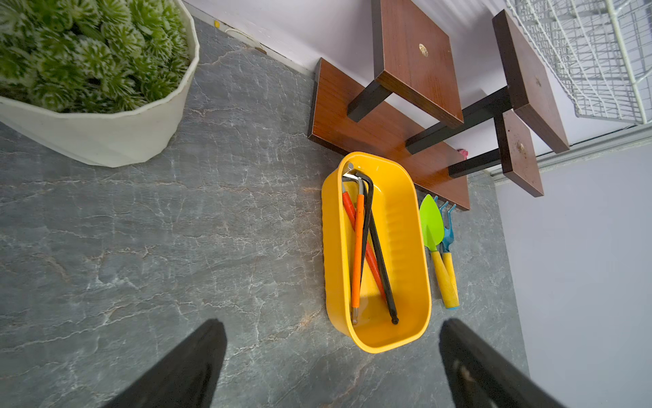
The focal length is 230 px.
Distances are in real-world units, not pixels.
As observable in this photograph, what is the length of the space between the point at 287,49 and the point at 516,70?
0.33m

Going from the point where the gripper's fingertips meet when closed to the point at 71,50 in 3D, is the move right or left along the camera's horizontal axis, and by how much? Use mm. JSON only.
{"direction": "left", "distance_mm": 135}

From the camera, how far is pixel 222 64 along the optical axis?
1.021ft

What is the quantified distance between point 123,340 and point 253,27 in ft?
1.30

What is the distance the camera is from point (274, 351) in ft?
0.88

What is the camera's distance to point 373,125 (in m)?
0.44

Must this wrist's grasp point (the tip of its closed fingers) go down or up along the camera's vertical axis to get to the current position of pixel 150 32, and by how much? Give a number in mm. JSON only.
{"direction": "up", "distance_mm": 152}

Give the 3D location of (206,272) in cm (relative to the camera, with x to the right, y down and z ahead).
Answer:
(-13.3, 7.2, 24.9)

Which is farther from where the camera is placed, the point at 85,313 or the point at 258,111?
the point at 258,111

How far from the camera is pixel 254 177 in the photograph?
0.992 ft

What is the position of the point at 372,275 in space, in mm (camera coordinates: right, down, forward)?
(71, 112, 371)

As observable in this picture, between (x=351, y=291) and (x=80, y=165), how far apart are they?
1.064ft

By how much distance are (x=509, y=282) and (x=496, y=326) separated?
0.520 feet

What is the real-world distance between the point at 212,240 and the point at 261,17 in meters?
0.31

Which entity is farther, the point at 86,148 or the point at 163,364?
the point at 86,148

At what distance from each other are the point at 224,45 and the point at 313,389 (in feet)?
1.45

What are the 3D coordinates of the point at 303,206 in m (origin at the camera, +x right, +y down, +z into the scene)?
(-0.036, 0.007, 0.333)

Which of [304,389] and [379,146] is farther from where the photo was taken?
[379,146]

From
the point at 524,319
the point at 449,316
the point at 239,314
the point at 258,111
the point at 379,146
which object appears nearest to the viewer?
the point at 239,314

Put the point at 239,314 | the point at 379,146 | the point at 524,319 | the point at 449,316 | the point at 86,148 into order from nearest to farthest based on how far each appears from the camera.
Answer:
the point at 86,148 → the point at 239,314 → the point at 379,146 → the point at 449,316 → the point at 524,319

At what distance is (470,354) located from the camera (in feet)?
0.23

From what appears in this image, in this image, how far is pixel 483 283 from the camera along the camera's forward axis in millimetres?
571

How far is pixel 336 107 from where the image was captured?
15.43 inches

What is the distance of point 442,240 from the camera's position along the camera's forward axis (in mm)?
488

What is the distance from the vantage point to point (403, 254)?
0.38 m

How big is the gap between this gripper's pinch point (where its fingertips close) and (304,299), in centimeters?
22.2

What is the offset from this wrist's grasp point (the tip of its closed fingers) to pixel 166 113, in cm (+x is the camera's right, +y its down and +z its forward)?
(-11.8, -11.1, 7.2)
